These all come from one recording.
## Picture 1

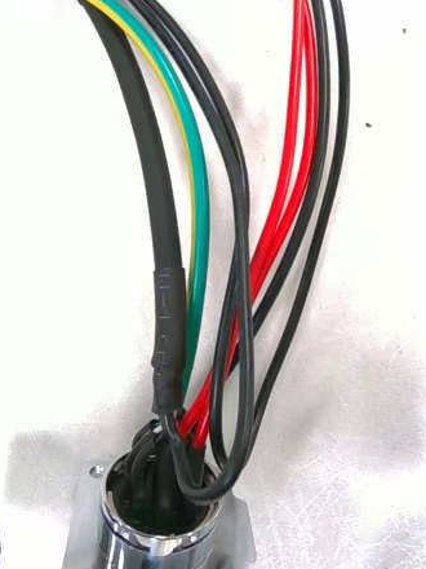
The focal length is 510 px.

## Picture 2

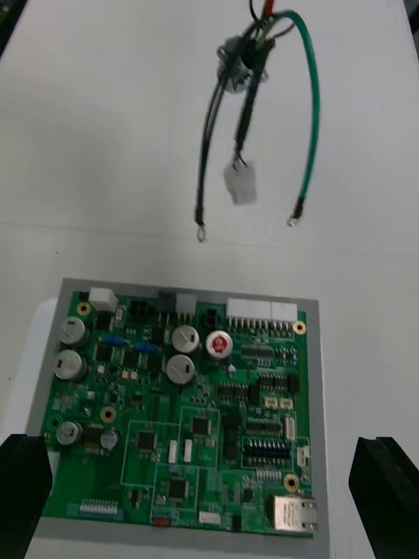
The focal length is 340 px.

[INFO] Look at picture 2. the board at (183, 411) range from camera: 22.3 cm
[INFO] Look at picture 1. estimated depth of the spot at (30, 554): 11.3 cm
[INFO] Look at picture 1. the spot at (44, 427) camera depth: 11.2 cm
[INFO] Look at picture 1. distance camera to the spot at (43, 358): 11.1 cm
